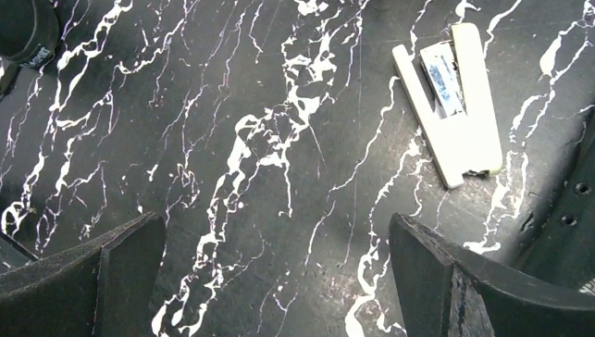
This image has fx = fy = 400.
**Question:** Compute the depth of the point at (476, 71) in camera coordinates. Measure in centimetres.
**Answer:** 26.1 centimetres

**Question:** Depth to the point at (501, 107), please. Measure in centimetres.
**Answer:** 27.9 centimetres

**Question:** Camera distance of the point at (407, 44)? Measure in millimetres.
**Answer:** 303 millimetres

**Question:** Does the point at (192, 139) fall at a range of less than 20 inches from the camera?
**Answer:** Yes

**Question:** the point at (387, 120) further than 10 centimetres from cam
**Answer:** Yes

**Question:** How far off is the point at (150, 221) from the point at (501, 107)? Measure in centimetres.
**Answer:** 24.8 centimetres

